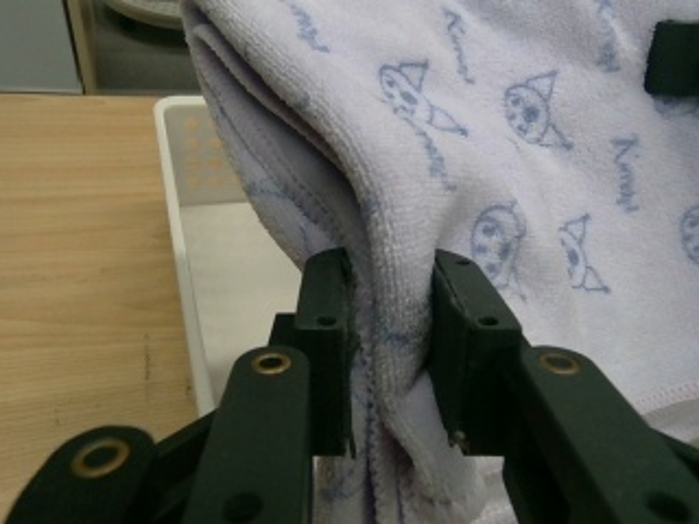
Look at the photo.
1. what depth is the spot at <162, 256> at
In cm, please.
About 30.8 cm
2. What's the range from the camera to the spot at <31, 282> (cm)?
About 27.2 cm
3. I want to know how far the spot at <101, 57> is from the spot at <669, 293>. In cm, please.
About 173.1 cm
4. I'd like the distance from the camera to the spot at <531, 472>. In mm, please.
About 71 mm
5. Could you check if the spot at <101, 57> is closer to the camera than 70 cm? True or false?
False
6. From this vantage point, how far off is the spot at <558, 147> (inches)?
About 6.3 in
